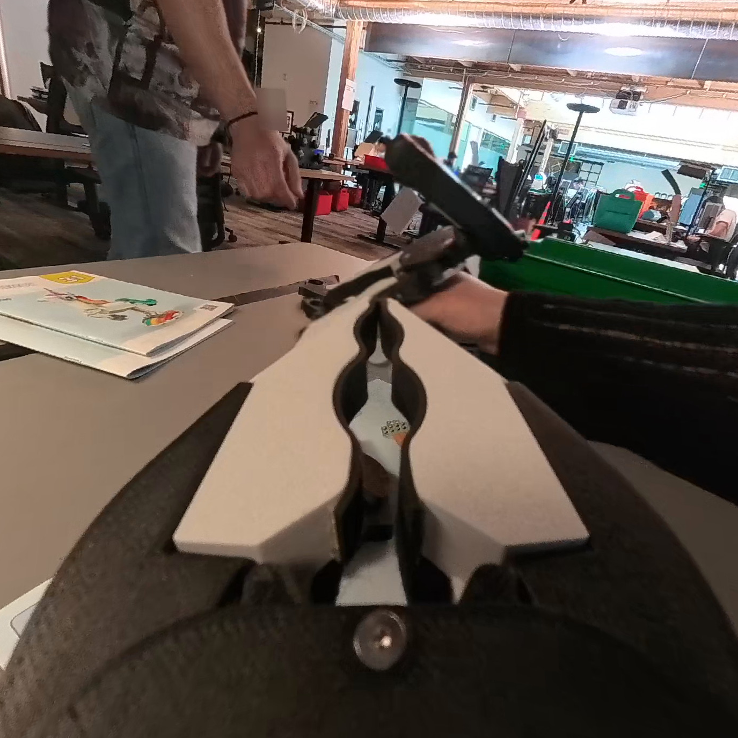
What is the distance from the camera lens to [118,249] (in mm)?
1019

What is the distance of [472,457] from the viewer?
78 mm

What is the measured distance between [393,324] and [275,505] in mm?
63

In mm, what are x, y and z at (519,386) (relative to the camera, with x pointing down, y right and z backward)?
(4, 34, -95)

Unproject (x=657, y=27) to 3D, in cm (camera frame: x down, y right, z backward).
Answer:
(-363.9, 307.3, -427.4)

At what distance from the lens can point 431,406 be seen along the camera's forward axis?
9.0cm

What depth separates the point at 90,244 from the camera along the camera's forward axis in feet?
9.62

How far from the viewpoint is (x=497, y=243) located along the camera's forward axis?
0.32 metres

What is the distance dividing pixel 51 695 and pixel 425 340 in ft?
0.29

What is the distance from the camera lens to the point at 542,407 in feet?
0.29

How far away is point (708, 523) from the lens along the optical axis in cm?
26.3

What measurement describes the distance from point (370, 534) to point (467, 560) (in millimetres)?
140

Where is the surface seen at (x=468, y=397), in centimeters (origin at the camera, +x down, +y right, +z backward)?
(0.6, 2.2, -9.2)

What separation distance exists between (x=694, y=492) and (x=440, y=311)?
0.717 feet

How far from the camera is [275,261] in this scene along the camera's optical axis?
0.60m

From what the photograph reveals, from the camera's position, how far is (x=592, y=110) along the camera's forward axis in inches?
177.43
